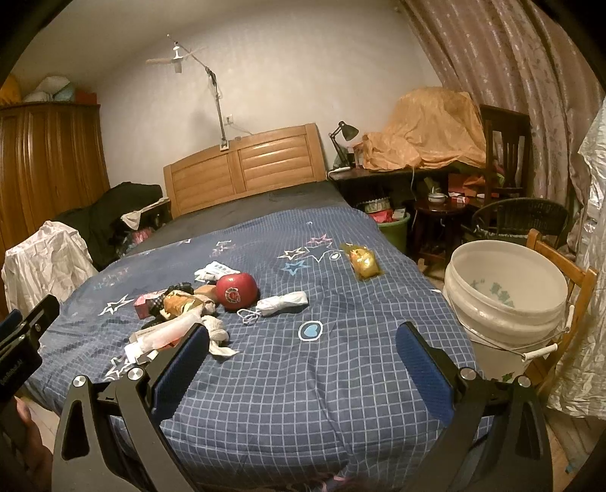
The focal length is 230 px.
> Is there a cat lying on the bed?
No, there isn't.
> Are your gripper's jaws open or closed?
The gripper's jaws are open.
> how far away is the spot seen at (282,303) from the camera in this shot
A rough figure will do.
Around 0.4 m
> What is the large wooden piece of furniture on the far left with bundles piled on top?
A wardrobe.
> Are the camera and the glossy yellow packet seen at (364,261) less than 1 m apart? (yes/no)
Yes
